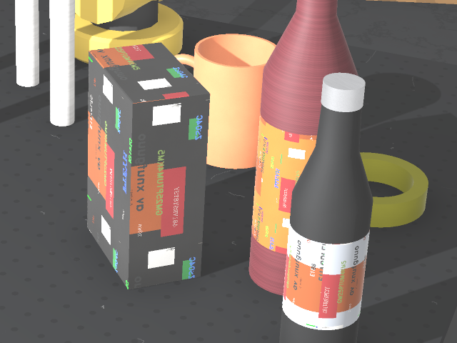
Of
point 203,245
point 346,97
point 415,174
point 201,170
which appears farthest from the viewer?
point 415,174

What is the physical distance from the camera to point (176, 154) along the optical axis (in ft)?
3.654

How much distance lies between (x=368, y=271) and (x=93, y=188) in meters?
0.248

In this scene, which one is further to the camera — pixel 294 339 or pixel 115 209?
pixel 115 209

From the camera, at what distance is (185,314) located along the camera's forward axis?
1128mm

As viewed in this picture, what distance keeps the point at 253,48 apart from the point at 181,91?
29.6 cm

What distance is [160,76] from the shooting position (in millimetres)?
1123

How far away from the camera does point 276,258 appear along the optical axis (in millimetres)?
1148

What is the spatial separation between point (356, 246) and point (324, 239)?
0.087 feet

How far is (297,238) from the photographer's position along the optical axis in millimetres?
1026

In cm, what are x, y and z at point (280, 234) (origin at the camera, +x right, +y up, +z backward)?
(4.3, -5.1, -113.6)

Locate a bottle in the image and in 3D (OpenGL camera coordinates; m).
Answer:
[329,225], at (0.073, -0.039, -1.006)

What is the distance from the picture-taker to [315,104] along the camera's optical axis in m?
1.078

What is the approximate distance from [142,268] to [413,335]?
0.228m

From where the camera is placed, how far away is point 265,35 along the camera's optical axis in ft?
5.468

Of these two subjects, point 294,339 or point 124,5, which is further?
point 124,5

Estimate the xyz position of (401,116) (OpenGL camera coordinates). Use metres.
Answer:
(0.184, 0.058, -1.485)

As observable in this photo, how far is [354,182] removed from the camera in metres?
1.003
